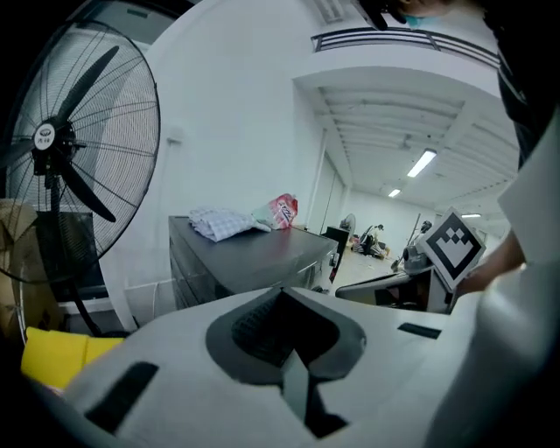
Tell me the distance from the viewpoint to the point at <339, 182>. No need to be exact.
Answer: 4.3m, roughly.
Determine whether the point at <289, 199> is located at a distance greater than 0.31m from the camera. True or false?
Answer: True
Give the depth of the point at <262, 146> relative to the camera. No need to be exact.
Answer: Around 1.1m.
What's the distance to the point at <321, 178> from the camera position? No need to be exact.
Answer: It's roughly 2.8m from the lens.
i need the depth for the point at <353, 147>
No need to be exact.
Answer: 2.6m.
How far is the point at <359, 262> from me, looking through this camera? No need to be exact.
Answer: It's roughly 3.6m from the lens.
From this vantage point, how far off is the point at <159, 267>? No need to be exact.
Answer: 0.6m.
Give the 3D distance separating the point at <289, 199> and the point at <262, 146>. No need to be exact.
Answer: 0.7m or so.
